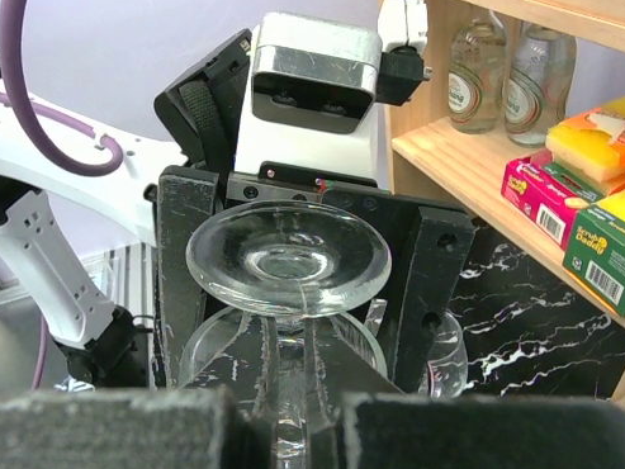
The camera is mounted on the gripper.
- the spot at (302, 250) camera depth: 14.6 cm.
- depth to the spot at (69, 350): 57.5 cm.
- camera depth of the spot at (548, 33): 53.0 cm.
